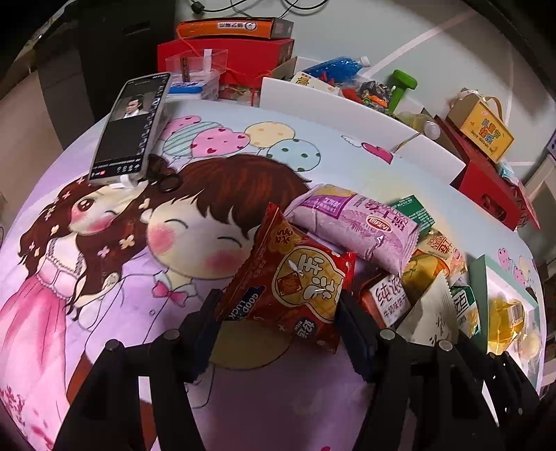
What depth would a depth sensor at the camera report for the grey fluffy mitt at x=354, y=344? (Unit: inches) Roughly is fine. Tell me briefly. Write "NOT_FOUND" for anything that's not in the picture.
NOT_FOUND
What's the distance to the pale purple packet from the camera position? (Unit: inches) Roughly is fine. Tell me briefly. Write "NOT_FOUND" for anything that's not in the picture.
About 5 in.
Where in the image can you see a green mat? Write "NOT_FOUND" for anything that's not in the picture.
NOT_FOUND
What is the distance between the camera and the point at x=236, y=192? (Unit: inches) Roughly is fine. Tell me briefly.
That's 7 in.
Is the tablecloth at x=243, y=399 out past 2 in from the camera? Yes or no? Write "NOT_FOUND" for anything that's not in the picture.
Yes.
